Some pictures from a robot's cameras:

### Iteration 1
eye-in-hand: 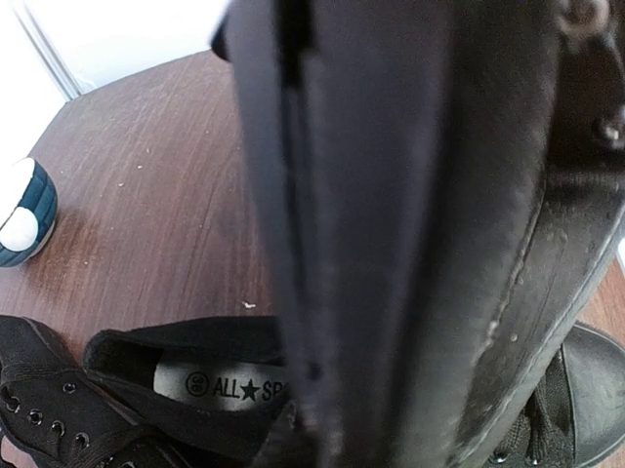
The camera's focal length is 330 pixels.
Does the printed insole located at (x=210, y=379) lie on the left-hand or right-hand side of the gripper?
Left

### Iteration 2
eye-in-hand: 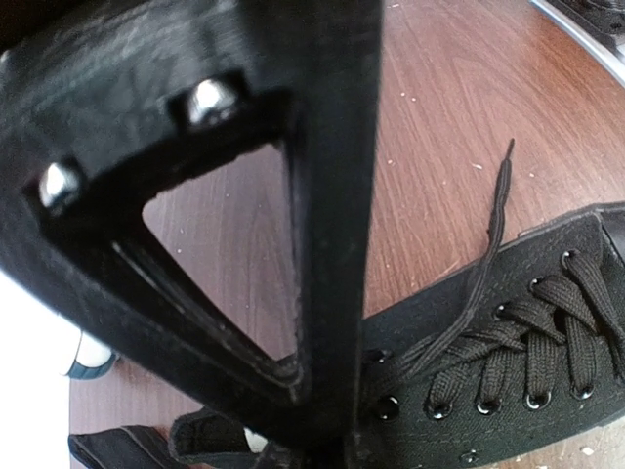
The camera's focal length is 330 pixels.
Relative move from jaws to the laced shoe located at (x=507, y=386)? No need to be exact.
Right by 6 cm, up by 1 cm and back by 0 cm

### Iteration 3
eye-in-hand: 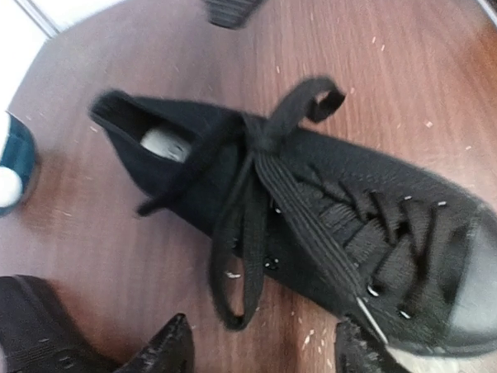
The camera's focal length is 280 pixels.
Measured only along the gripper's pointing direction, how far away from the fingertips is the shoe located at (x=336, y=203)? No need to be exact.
4 cm

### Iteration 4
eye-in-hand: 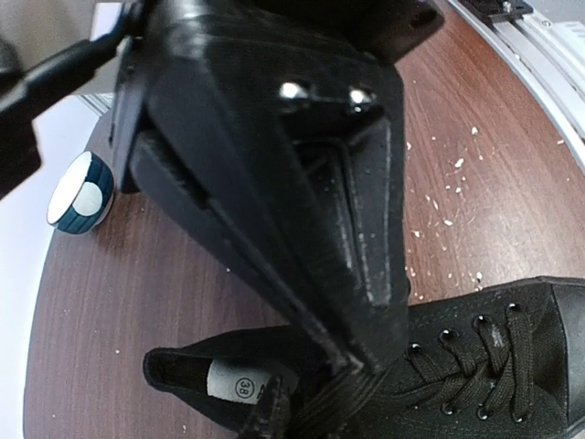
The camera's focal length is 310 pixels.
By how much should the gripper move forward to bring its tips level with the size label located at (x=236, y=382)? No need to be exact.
5 cm
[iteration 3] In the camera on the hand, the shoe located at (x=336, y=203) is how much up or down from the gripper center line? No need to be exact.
Up by 3 cm
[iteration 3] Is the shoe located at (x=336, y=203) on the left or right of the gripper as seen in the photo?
Right
